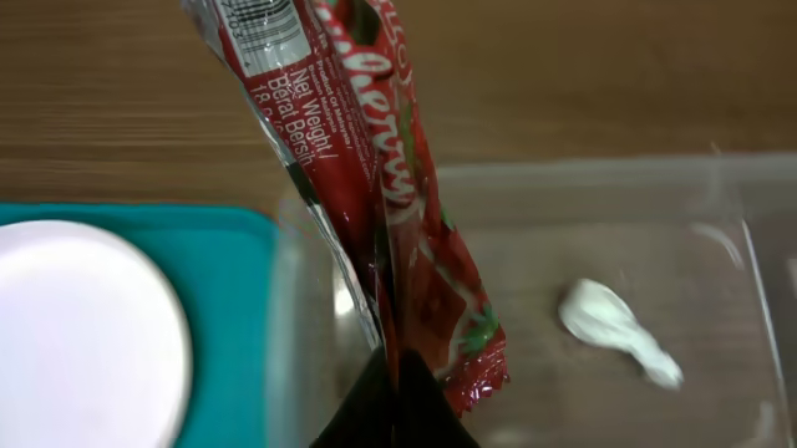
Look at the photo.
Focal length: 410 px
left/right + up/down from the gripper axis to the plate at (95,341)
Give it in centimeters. left 18.9 centimeters, then down 10.2 centimeters
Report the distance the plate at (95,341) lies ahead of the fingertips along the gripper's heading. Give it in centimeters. 12.4 centimeters
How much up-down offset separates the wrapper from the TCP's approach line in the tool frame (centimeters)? up 6.3 centimeters
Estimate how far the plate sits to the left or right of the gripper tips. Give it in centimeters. left 18.9 centimeters
